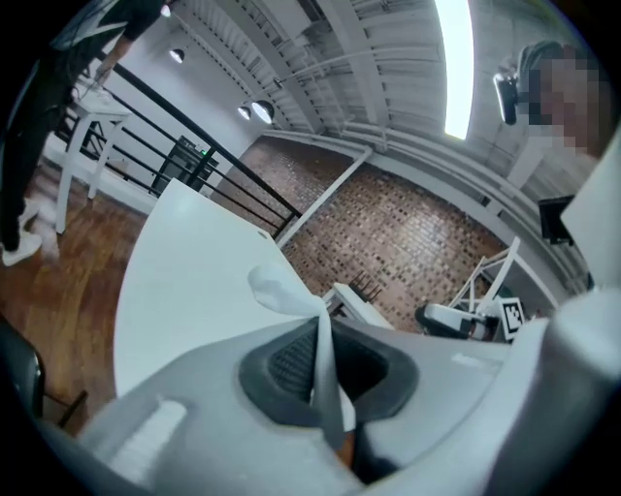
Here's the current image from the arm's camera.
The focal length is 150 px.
depth at the table @ column 184, row 282 - 0.21 metres
pixel column 357, row 147 ↔ the table @ column 184, row 282 distance - 2.66 metres
measured distance pixel column 252, row 192 to pixel column 364, row 249 - 2.90 metres
pixel column 252, row 192 depth estimate - 3.23 metres
closest to lens, pixel column 357, row 147 or pixel column 434, row 168 - Pixel column 434, row 168
greater camera distance (pixel column 364, row 249, pixel column 292, row 226) - Pixel column 292, row 226
depth at pixel column 441, row 238 - 1.30 metres
